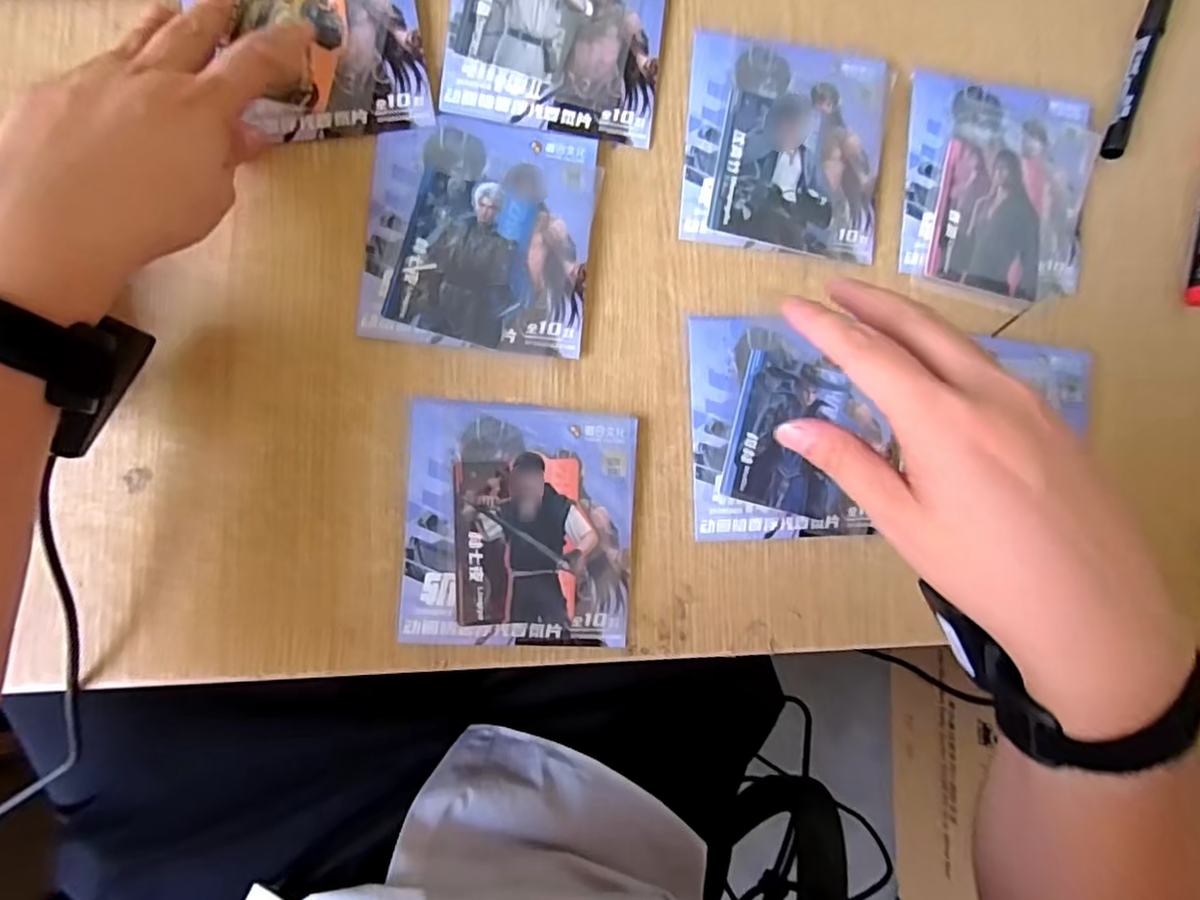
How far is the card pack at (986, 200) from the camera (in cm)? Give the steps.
Opposite edges: (1014, 86), (983, 293)
Real size ≈ 14.0 cm
Size in the image = √((1014 - 983)² + (293 - 86)²) = 209 px
Focal length ≈ 630 px
Depth = focal length · real size / size in the image = 630 · 14.0 / 209 = 42.2 cm
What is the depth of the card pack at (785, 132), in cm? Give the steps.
Opposite edges: (794, 43), (774, 250)
Real size ≈ 13.3 cm
Size in the image = √((794 - 774)² + (250 - 43)²) = 208 px
Depth = focal length · real size / size in the image = 630 · 13.3 / 208 = 40.3 cm
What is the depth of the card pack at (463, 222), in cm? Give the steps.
Opposite edges: (485, 120), (463, 346)
Real size ≈ 13.4 cm
Size in the image = √((485 - 463)² + (346 - 120)²) = 227 px
Depth = focal length · real size / size in the image = 630 · 13.4 / 227 = 37.2 cm
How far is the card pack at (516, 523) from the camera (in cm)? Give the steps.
Opposite edges: (516, 404), (516, 645)
Real size ≈ 14.0 cm
Size in the image = 645 - 404 = 241 px
Depth = focal length · real size / size in the image = 630 · 14.0 / 241 = 36.6 cm
